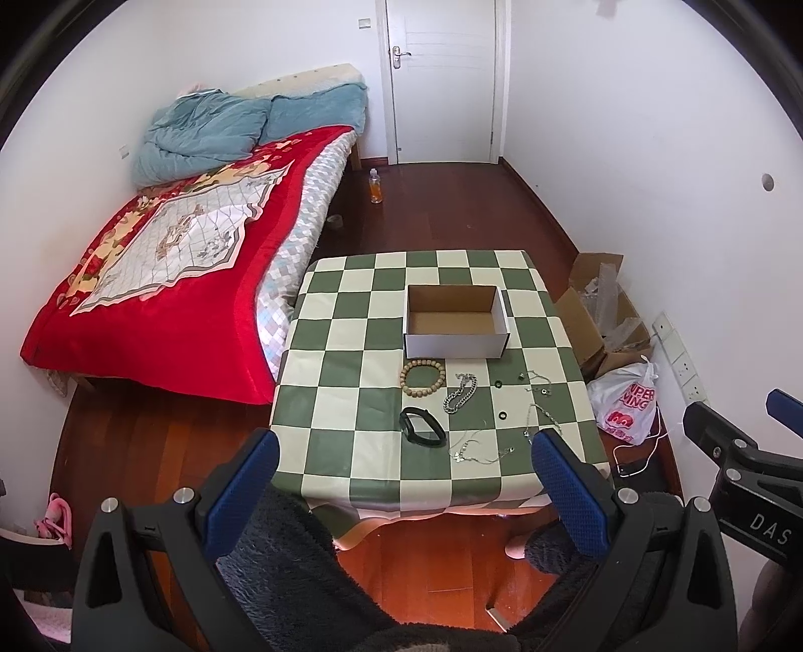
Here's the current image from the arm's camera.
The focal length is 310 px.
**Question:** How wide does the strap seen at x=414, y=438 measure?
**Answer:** 7.5 centimetres

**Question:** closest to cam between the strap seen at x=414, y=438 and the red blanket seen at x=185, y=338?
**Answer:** the strap

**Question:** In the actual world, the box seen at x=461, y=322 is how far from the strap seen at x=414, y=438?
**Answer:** 25.5 centimetres

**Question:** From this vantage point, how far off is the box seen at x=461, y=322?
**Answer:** 60.5 centimetres

